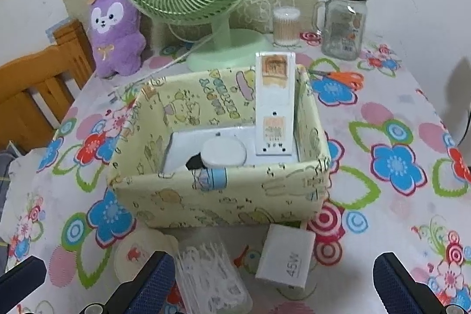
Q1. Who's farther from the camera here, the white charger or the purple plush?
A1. purple plush

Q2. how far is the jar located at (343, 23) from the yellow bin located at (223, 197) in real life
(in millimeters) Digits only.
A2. 382

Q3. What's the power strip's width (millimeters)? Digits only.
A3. 43

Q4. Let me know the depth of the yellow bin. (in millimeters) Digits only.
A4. 227

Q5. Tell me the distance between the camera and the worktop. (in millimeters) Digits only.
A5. 285

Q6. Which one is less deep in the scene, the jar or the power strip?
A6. power strip

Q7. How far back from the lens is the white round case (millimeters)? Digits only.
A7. 310

